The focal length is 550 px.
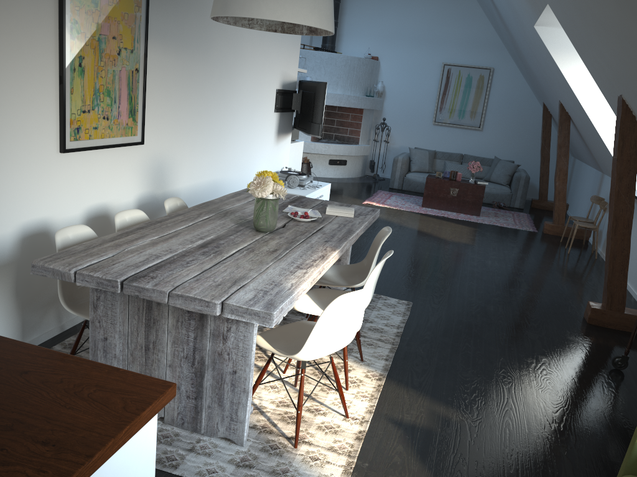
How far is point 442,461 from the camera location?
8.66 ft

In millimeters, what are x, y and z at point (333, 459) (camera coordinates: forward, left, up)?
(2552, -68, -1023)

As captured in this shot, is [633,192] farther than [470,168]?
No

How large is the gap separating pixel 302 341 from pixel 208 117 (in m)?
2.71

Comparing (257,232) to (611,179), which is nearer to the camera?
(257,232)

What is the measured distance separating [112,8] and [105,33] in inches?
6.4

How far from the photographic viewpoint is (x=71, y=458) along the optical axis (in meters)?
1.05

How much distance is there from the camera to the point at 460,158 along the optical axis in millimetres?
10502

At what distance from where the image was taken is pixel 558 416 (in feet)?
10.4

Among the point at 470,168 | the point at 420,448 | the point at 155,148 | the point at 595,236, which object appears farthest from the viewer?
the point at 470,168

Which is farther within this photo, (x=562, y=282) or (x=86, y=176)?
(x=562, y=282)

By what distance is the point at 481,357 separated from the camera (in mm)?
3789

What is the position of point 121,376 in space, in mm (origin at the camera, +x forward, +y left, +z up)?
(1349, 482, -339)

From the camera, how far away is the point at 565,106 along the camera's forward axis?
749 centimetres

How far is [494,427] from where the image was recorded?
2.97 meters

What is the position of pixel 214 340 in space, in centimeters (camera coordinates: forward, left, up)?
(248, 47, -46)

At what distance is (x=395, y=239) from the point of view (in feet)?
21.9

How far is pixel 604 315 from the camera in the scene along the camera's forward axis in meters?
4.59

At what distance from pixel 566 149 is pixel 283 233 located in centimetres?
581

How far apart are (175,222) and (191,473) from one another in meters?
1.48

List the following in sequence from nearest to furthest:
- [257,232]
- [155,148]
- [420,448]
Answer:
[420,448]
[257,232]
[155,148]

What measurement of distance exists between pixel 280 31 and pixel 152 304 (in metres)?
1.90

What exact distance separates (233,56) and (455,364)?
335 centimetres
